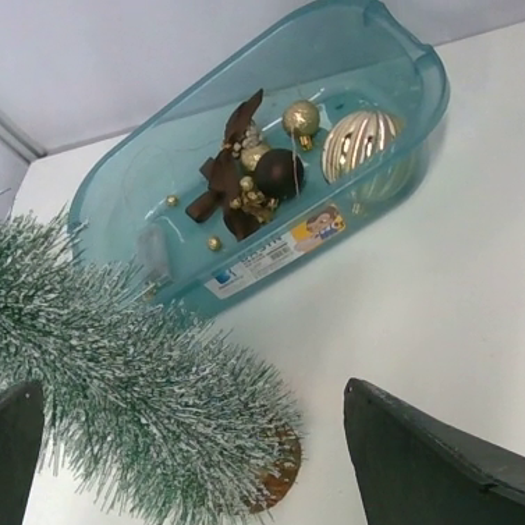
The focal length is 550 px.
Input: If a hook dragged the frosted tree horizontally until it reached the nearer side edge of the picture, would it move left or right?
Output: left
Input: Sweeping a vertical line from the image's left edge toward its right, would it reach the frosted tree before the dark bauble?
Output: yes
